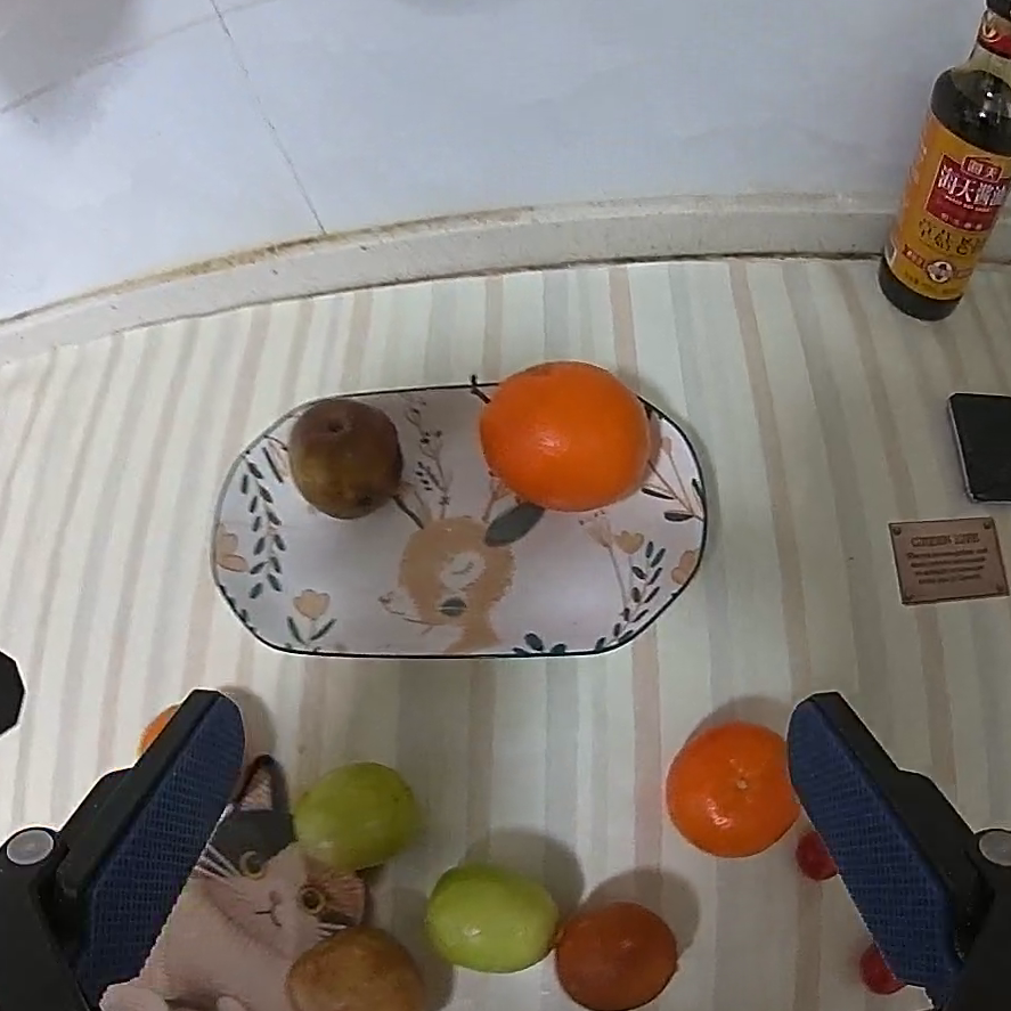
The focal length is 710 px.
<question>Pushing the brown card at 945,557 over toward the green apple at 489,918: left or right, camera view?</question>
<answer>left</answer>
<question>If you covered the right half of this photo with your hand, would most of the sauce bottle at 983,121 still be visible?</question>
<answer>no</answer>
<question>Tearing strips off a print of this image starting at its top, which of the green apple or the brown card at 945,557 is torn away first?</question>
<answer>the brown card</answer>
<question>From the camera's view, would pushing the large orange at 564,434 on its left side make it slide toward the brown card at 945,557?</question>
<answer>yes</answer>
